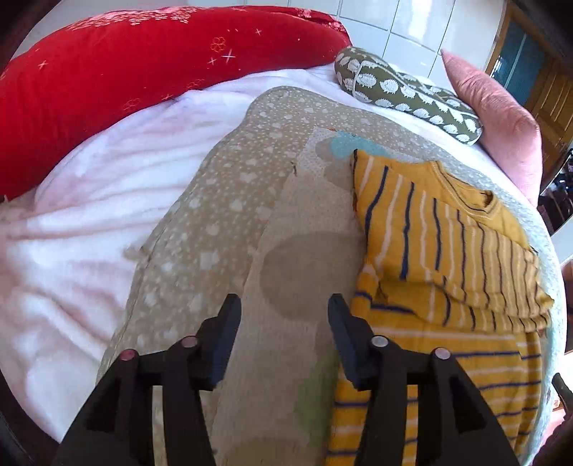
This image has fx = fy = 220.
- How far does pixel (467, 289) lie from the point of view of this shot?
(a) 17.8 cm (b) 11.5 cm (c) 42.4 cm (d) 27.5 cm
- (a)
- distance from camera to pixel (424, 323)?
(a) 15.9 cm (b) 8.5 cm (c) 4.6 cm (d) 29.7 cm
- (a)
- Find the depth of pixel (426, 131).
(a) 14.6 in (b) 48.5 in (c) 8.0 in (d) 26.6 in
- (a)
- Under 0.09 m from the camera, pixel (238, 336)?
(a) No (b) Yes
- (a)
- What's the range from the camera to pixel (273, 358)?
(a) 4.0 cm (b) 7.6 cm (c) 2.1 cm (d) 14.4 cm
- (d)
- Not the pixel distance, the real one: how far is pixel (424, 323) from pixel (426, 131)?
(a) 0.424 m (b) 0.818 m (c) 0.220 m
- (a)
